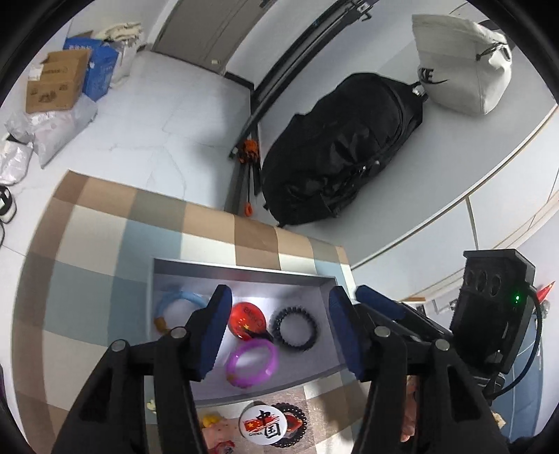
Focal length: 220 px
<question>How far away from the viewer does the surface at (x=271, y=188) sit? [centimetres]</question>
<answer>roughly 53.8 centimetres</answer>
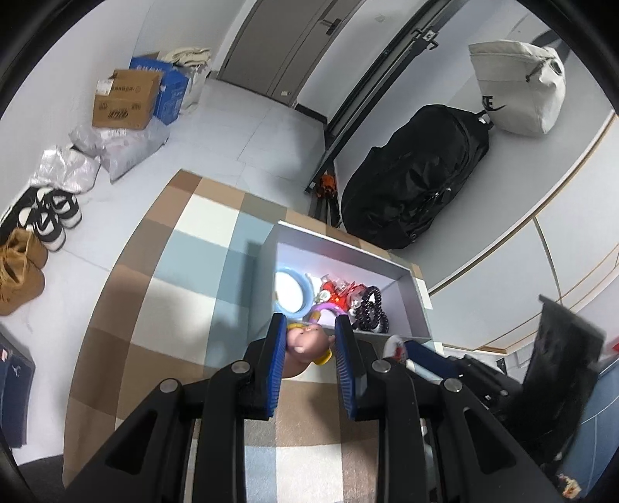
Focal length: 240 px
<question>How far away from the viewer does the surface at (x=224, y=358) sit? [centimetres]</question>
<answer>roughly 17.7 centimetres</answer>
